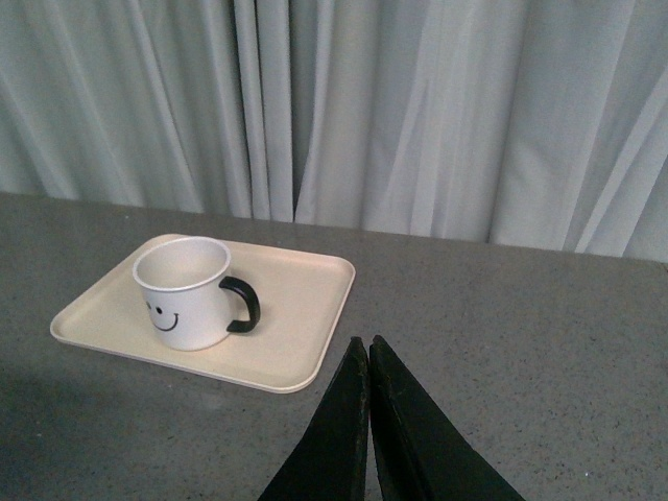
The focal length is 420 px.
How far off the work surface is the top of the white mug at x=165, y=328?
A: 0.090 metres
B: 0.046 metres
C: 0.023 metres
A
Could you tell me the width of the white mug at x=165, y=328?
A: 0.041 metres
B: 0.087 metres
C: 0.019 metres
B
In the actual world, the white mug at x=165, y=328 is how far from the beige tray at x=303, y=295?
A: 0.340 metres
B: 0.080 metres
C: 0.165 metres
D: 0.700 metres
C
